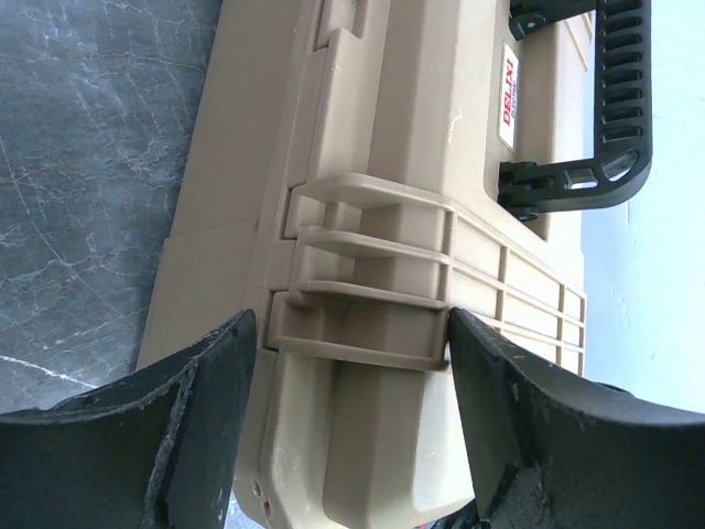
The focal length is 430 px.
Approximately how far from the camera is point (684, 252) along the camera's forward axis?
67.6 cm

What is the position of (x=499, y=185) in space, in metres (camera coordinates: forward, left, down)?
(0.231, -0.075, -0.043)

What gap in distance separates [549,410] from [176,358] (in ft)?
0.263

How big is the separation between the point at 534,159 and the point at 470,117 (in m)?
0.107

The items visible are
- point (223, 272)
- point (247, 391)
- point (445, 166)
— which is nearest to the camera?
point (247, 391)

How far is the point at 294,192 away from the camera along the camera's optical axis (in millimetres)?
154

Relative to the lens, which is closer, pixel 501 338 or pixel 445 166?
pixel 501 338

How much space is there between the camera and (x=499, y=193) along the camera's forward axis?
229 mm

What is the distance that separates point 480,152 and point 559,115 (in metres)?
0.124

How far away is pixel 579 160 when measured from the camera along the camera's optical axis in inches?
8.20

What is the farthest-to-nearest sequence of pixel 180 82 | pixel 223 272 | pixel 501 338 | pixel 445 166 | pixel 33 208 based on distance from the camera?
pixel 180 82
pixel 33 208
pixel 223 272
pixel 445 166
pixel 501 338

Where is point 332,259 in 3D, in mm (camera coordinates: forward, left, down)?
(150, 9, -2)

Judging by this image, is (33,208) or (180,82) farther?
(180,82)

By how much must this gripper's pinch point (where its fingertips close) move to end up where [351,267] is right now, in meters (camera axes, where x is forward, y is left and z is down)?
(0.005, 0.001, -0.019)

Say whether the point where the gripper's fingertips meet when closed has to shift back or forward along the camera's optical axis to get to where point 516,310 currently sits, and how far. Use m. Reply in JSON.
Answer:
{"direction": "forward", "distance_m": 0.049}

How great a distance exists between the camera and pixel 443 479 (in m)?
0.152

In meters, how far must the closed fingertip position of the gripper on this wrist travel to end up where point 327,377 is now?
0.022

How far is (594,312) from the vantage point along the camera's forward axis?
0.770 metres

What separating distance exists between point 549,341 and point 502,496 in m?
0.143

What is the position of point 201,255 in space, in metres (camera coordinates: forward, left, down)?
(0.229, 0.084, -0.006)

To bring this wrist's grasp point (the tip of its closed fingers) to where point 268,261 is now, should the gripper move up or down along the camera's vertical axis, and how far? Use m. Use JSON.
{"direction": "up", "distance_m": 0.021}

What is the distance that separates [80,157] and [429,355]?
242 mm

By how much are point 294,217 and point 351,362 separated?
2.15 inches

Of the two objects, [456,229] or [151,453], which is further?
[456,229]

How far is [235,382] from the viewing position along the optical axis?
0.120 meters

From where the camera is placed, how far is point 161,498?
7.7cm

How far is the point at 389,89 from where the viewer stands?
0.166 metres
